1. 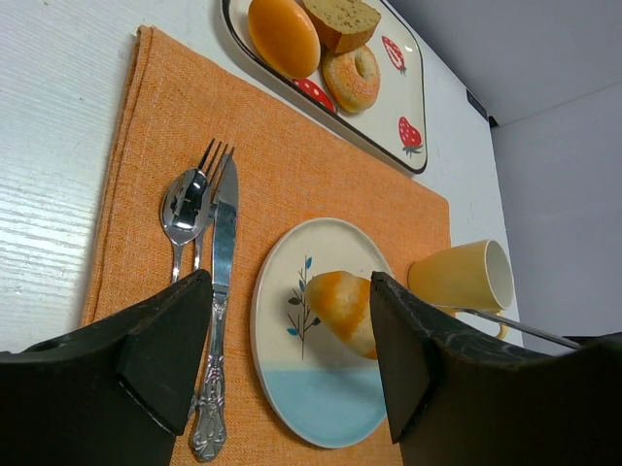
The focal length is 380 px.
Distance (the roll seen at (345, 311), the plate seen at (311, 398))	0.09 metres
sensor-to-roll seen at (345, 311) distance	0.30 metres
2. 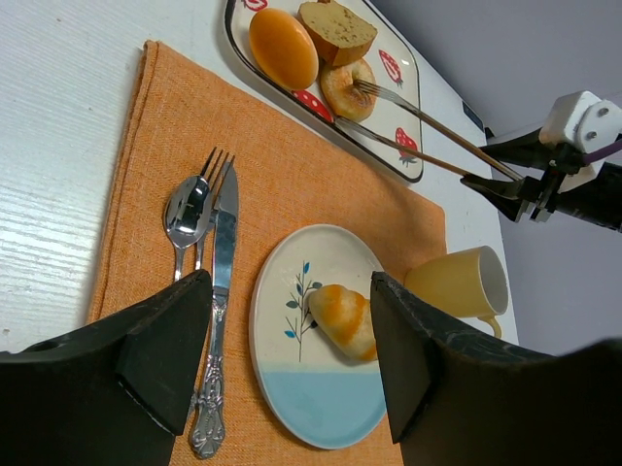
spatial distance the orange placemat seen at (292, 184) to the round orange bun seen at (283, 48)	0.13 metres
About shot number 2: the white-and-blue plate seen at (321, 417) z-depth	0.34 metres
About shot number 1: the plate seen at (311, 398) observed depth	0.32 metres
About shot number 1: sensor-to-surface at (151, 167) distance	0.26 metres
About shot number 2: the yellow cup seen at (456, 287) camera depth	0.43 metres
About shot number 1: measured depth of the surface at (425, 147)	0.57 metres
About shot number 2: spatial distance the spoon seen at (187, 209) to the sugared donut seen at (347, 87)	0.27 metres
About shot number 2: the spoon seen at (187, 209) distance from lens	0.28 metres
